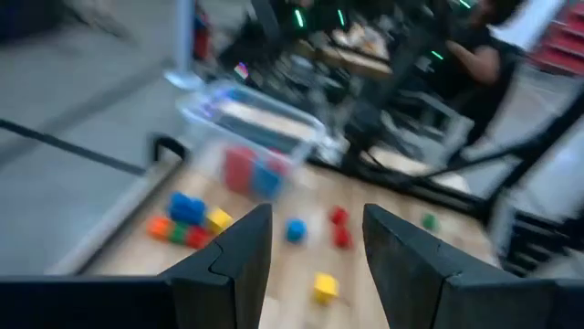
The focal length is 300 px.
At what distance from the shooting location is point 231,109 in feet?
2.47

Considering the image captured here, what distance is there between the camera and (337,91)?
2.91 metres

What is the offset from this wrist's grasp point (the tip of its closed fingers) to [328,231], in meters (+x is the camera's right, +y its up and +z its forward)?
(0.062, -0.114, 0.502)

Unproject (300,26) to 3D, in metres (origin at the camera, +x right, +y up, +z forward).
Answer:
(0.010, 0.200, 0.421)

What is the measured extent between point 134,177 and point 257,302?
1.91 m

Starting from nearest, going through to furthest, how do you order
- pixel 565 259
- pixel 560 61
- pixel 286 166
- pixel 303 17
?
pixel 303 17
pixel 286 166
pixel 565 259
pixel 560 61

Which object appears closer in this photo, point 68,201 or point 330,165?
point 330,165

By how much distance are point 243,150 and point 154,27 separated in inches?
160.00

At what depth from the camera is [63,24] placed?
3.00 m

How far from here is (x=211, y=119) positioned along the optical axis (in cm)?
67.5

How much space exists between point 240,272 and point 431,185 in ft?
2.67

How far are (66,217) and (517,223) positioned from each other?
72.22 inches

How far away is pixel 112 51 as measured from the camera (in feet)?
9.84

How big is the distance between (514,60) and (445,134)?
0.56m

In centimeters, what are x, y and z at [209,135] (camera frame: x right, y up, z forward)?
(-16.4, 6.1, 57.4)

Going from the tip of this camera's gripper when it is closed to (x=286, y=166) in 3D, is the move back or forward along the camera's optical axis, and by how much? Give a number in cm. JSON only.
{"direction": "forward", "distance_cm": 42.5}

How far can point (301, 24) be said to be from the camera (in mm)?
420

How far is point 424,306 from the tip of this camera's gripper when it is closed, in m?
0.05

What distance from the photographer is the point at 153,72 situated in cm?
285.1

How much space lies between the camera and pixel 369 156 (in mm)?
831

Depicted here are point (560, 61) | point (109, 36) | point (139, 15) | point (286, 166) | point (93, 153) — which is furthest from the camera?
point (560, 61)

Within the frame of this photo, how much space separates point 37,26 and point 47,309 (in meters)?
3.81

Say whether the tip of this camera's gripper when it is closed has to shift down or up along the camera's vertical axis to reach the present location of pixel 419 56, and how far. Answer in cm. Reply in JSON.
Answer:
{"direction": "up", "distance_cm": 25.2}

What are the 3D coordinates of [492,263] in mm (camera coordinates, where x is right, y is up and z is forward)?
(439, -214, 648)

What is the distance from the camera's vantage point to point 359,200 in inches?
27.91

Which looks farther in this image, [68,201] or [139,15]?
[139,15]

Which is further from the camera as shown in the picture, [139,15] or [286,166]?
[139,15]
